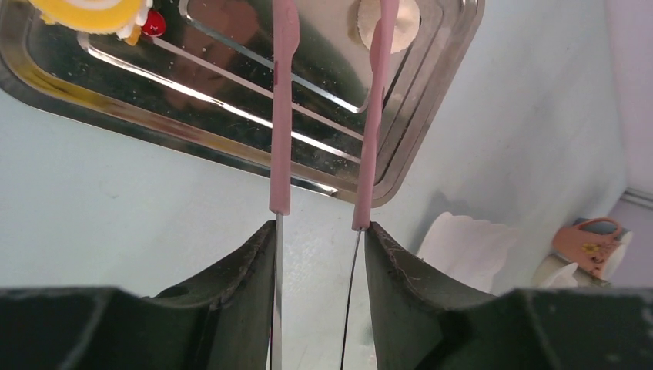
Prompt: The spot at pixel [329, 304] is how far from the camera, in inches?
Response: 16.2 inches

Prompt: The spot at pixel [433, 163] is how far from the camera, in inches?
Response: 16.3 inches

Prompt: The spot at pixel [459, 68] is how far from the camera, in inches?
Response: 14.8 inches

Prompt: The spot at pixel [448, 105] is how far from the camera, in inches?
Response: 15.3 inches

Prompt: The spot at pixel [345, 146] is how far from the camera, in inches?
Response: 13.0 inches

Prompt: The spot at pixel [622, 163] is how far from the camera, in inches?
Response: 29.9 inches

